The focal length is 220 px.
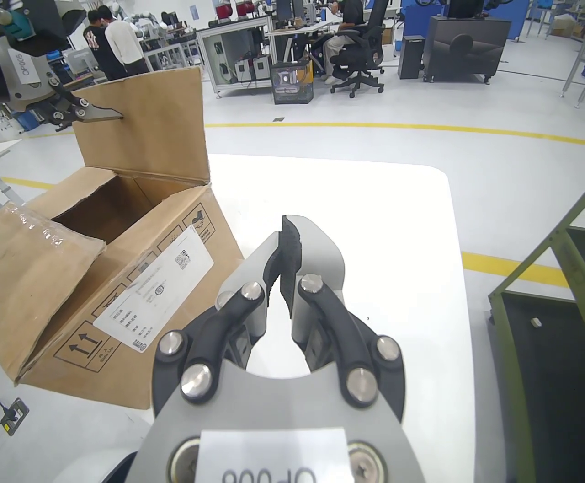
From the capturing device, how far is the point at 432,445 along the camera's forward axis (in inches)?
7.50

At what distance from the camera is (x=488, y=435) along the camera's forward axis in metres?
0.566

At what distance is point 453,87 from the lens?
96.53 inches

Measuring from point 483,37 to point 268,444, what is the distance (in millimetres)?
3796

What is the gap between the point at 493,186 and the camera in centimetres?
126.5

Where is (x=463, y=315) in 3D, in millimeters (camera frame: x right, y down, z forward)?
(228, 103, 266)

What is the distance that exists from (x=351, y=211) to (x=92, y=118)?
416mm

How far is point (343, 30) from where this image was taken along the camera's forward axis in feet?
7.601

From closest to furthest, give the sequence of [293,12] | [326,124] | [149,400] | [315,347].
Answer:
[315,347] → [149,400] → [326,124] → [293,12]

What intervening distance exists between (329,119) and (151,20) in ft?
14.760

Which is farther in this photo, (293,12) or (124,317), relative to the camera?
(293,12)

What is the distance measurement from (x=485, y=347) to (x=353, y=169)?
81.2 centimetres

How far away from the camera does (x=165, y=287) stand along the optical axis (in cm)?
24.2

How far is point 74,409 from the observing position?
2.570 feet

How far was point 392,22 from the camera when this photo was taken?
3.581 m

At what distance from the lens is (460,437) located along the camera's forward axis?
18.9cm

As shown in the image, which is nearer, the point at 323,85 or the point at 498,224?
the point at 498,224

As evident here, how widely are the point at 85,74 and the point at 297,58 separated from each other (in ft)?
13.776

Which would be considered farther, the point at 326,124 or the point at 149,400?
the point at 326,124

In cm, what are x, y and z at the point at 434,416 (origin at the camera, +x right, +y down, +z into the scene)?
(15.2, 18.5, 20.6)

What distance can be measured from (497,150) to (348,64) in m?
1.900

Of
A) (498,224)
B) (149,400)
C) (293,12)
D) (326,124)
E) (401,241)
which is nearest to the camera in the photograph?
(149,400)

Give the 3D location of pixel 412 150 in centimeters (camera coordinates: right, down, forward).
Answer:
(98.9, -65.1, 165.1)
